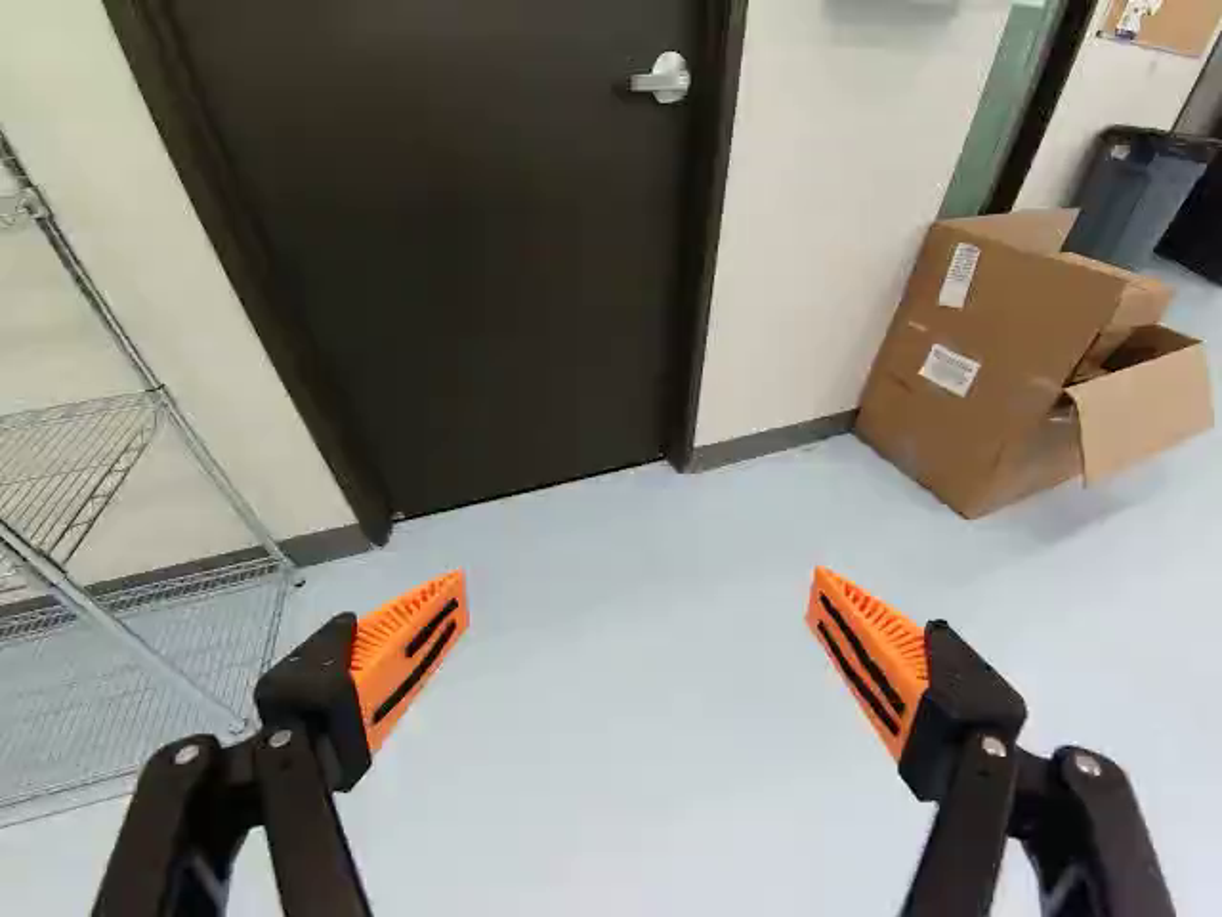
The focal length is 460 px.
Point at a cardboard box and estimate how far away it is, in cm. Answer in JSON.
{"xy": [1003, 354], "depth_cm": 110.0}
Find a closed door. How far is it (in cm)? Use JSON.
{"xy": [478, 249], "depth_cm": 99.0}
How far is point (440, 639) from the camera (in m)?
0.168
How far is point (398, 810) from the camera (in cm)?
78.5
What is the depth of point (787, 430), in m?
1.495
